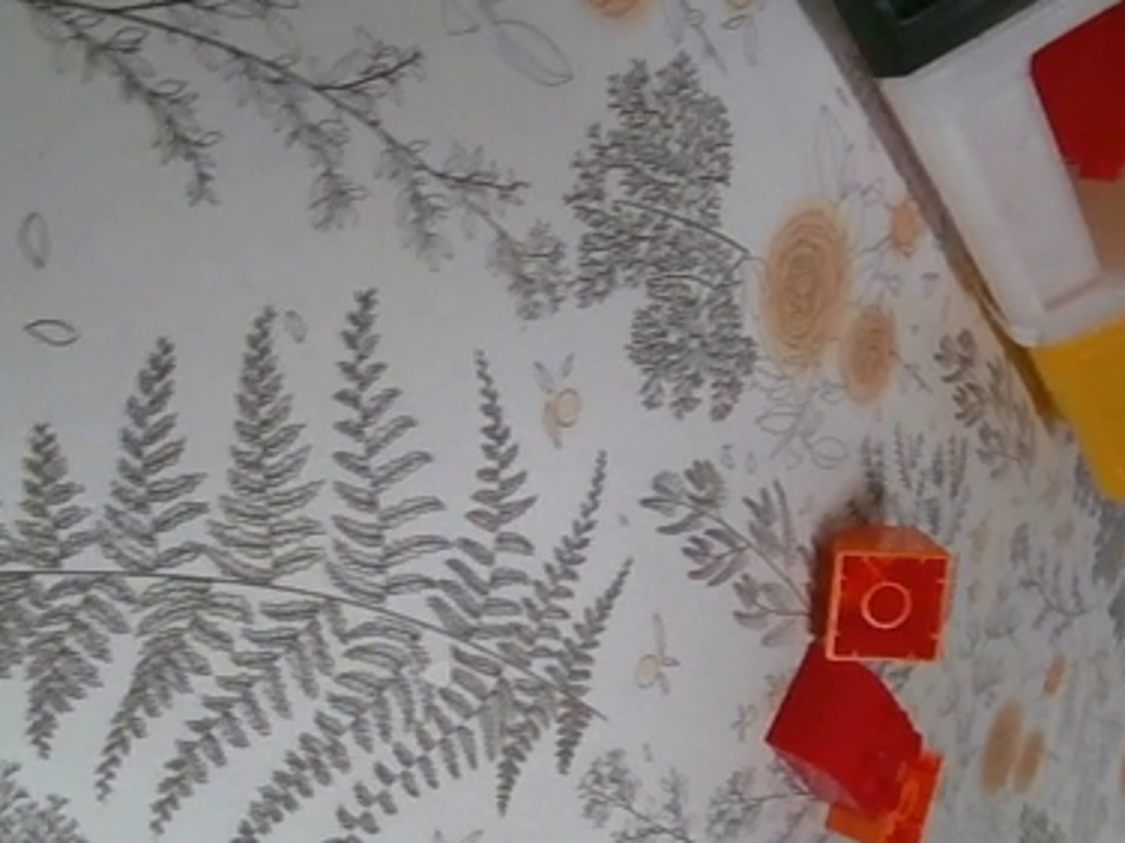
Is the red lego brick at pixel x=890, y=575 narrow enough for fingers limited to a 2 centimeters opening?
No
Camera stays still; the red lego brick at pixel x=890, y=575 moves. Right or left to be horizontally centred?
Left
